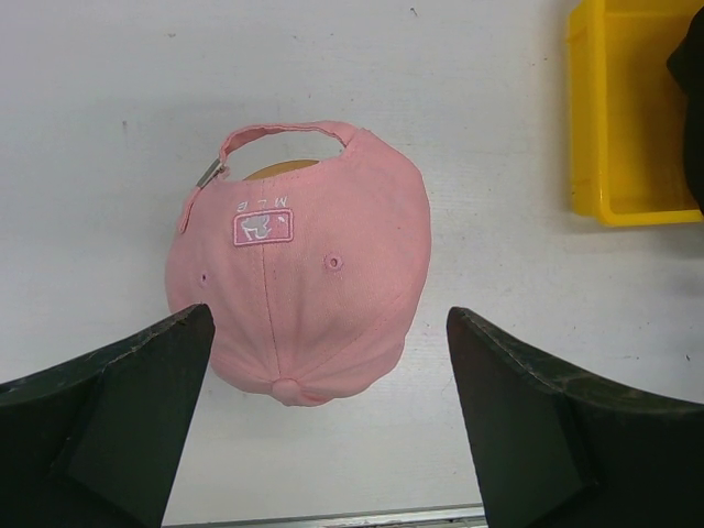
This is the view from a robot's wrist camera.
Tell me the distance from the camera to pixel (307, 216). [millimeters] Answer in a sentence. In camera coordinates, pixel (307, 216) has a depth of 213 millimeters.
Distance from camera to pixel (218, 59) minus distance to pixel (212, 234): what is it? [millimeters] Answer in a sentence. Relative to pixel (212, 234), pixel (218, 59) is further back by 207 millimeters.
From the camera's point of view, which is nearer: pixel (540, 359) or pixel (438, 299)? Answer in a sentence. Of pixel (540, 359) and pixel (438, 299), the shallower in depth is pixel (540, 359).
How far back from the lens is pixel (111, 276)? [millimeters] Answer in a sentence. As far as I can tell, pixel (111, 276) is 428 millimeters from the camera.
